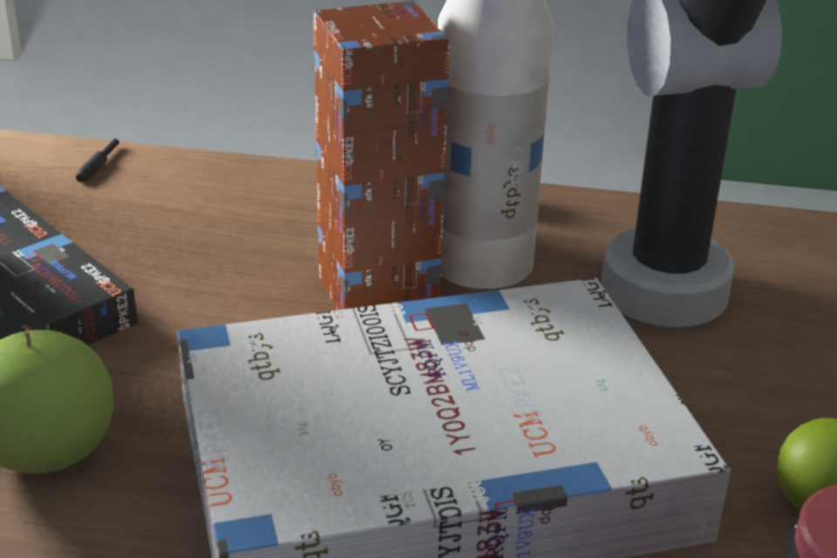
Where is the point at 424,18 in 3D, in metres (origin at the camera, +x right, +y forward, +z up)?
(0.004, 0.821, 0.164)

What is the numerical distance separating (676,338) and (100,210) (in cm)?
45.0

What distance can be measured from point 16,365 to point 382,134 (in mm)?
262

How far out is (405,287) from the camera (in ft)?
2.897

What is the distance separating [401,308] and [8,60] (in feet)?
8.444

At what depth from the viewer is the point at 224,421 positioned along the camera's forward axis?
0.714m

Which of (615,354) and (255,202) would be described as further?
(255,202)

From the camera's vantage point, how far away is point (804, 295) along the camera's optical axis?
932mm

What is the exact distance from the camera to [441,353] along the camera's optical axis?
77.2 cm

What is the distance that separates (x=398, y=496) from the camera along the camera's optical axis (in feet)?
2.185

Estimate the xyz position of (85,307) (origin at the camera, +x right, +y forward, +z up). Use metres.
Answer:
(-0.216, 0.846, -0.018)

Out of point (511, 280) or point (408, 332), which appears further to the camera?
point (511, 280)

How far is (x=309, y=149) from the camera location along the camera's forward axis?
9.098 feet

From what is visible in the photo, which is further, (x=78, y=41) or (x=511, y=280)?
(x=78, y=41)

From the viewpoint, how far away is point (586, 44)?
329.8cm

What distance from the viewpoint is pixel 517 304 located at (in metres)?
0.818

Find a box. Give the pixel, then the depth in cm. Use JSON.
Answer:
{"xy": [446, 432], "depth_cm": 71.0}

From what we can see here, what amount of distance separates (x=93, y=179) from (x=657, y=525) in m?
0.569
